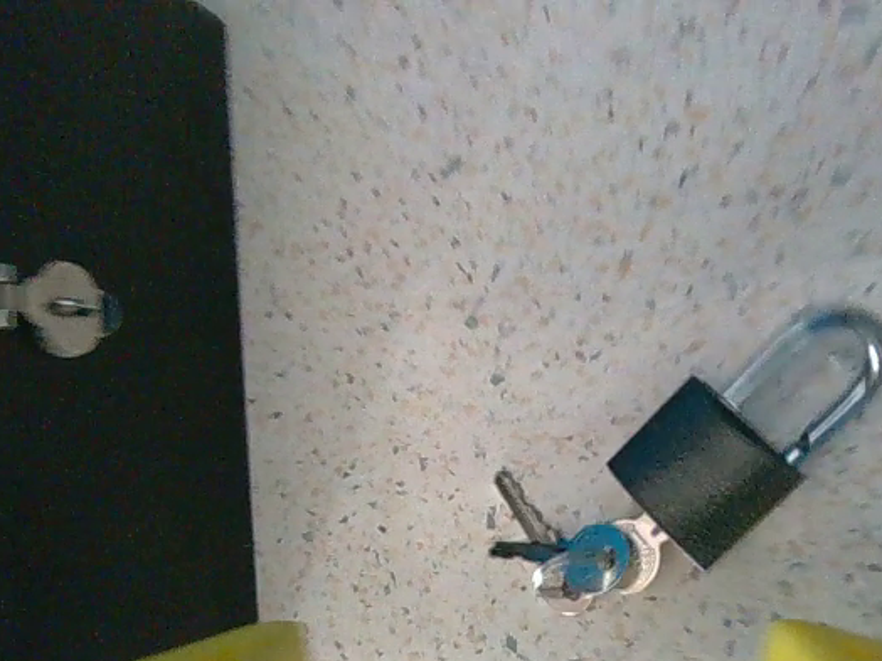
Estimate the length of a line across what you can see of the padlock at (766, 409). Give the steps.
Actual span ≈ 6.3 cm
Edge pixels: (652, 523), (864, 312)
Span in pixels = √((864 − 652)² + (523 − 312)²) = 299 px
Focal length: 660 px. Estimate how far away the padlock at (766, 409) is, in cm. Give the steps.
Distance from the camera = focal length × actual span ÷ span in pixels = 660 × 6.3 ÷ 299 = 13.9 cm
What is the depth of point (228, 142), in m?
0.218
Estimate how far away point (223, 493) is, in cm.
19.9
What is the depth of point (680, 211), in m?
0.154
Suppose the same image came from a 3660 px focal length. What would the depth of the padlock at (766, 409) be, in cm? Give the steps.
Distance from the camera = focal length × actual span ÷ span in pixels = 3660 × 6.3 ÷ 299 = 77.1 cm
